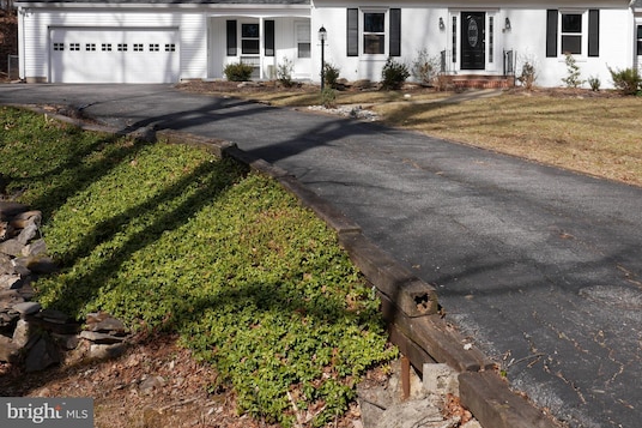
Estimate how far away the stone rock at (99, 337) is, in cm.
570.5
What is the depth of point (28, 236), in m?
8.117
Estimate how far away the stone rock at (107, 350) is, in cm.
559.0
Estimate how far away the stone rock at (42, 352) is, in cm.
569.5
